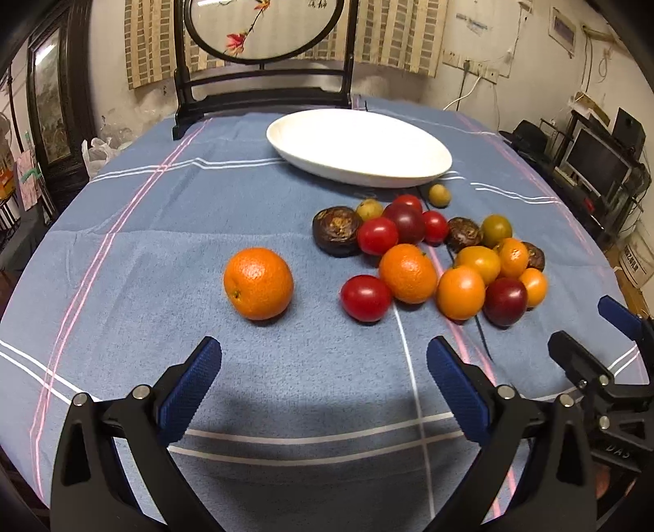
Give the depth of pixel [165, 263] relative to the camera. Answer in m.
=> 0.186 m
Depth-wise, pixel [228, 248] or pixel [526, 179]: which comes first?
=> pixel [228, 248]
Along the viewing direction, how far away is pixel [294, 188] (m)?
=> 0.262 m
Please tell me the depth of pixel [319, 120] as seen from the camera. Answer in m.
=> 0.372 m
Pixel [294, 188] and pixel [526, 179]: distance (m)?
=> 0.459 m
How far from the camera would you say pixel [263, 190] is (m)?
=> 0.258 m
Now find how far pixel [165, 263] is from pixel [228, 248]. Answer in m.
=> 0.059 m
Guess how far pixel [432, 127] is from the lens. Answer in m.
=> 0.482 m
